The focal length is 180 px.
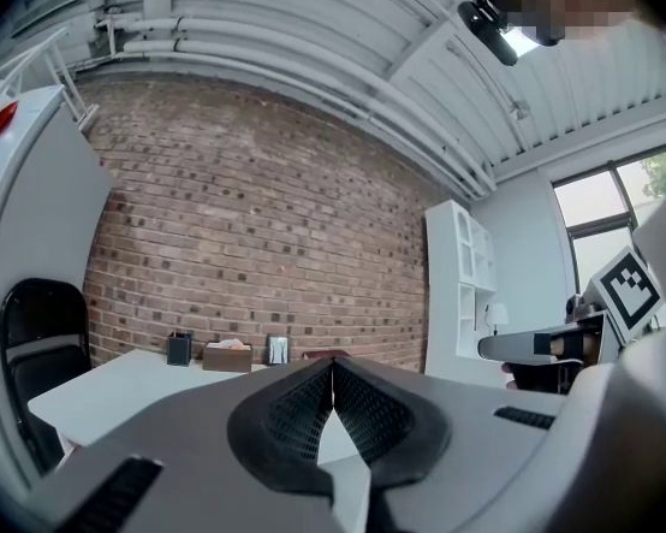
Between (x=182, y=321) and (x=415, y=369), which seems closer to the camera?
(x=182, y=321)

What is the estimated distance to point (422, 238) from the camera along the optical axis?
1468mm

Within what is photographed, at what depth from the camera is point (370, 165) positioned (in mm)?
1329

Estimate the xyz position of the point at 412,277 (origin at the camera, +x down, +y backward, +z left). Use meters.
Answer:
(0.085, -1.337, -0.617)

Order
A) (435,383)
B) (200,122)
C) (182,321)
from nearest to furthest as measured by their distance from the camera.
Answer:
(435,383)
(182,321)
(200,122)

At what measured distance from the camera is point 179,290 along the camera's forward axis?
673 millimetres

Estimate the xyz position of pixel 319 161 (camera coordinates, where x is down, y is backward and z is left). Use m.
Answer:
(-0.699, -1.109, 0.092)

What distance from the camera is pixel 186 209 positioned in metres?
0.72

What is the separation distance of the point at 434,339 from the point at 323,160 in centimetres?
149.6

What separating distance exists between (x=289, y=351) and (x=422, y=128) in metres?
2.09

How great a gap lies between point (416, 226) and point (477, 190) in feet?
4.13

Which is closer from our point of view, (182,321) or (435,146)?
(182,321)

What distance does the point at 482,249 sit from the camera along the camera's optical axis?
146.2 centimetres

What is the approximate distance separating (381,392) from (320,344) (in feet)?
3.12

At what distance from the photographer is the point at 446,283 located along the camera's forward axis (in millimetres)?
1194

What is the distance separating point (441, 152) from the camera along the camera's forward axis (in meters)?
1.41

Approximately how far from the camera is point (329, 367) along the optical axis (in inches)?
4.23

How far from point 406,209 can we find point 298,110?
117.5 centimetres

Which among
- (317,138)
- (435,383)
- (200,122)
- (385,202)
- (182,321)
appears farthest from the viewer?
(385,202)

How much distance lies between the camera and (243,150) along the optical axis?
0.89 metres

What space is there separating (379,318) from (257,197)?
1023mm

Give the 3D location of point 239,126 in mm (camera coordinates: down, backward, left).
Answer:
(-871, -890, 580)

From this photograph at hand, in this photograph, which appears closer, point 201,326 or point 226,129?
point 201,326
